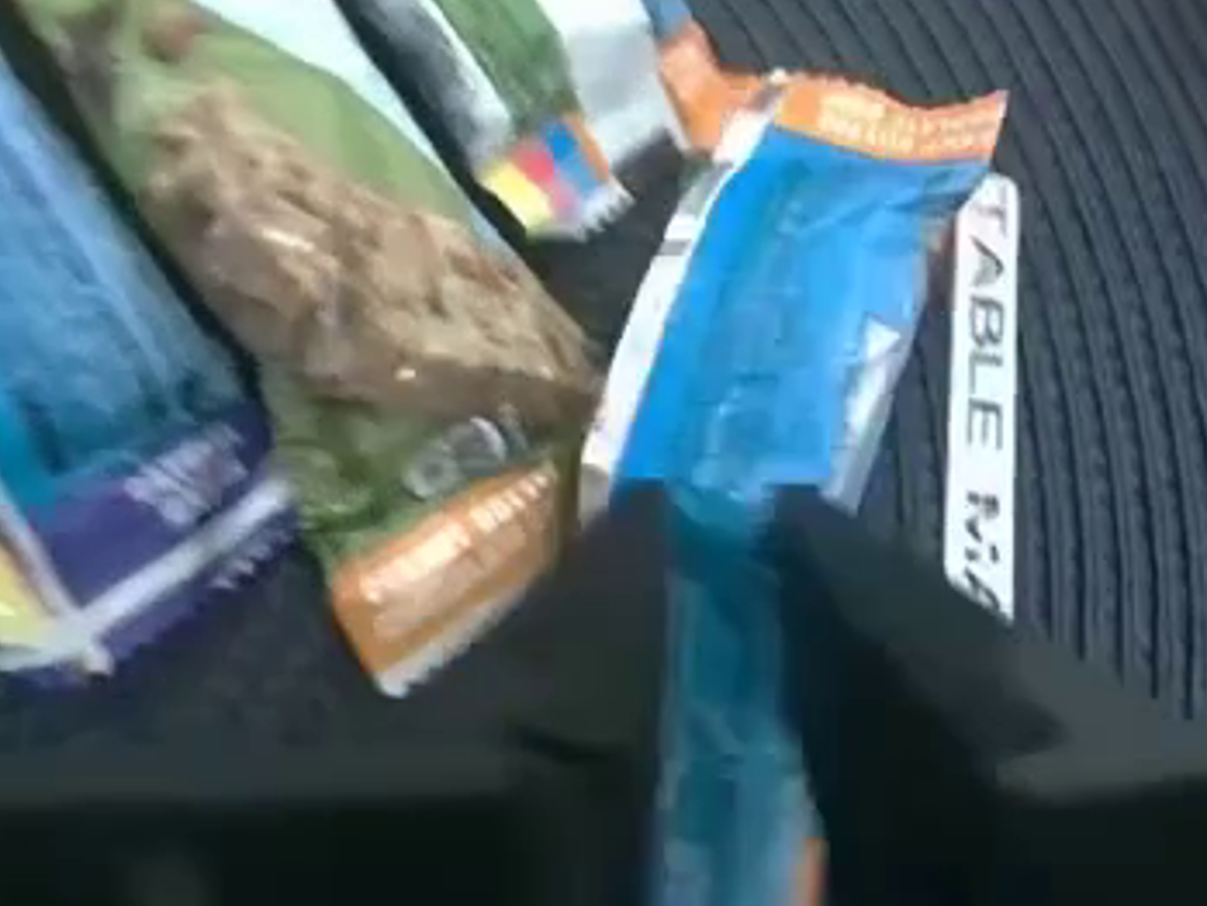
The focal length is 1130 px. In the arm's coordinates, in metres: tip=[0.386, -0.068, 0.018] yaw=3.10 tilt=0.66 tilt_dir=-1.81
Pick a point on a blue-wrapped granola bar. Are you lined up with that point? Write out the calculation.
Blue-wrapped granola bar: pixel (779, 344)
Where the gripper would land if lowered vertically: (718, 526)
Offset right in the picture: about 0.006 m
Offset up in the picture: about 0.018 m
Picture right, in the arm's axes = (cos(yaw), sin(yaw)) = (cos(3.10), sin(3.10)) = (-0.999, 0.042)
Picture up, in the arm's axes = (-sin(yaw), cos(yaw)) = (-0.042, -0.999)
Move = offset right * picture right + offset up * picture up = 0.006 * (-0.999, 0.042) + 0.018 * (-0.042, -0.999) = (-0.007, -0.018) m
New position = tip + move = (0.386, -0.068) + (-0.007, -0.018) = (0.379, -0.086) m
Length of the move = sqrt((-0.007)^2 + (-0.018)^2) = 0.019 m
Lined up (within 0.02 m)? 0.019 < 0.02, so yes
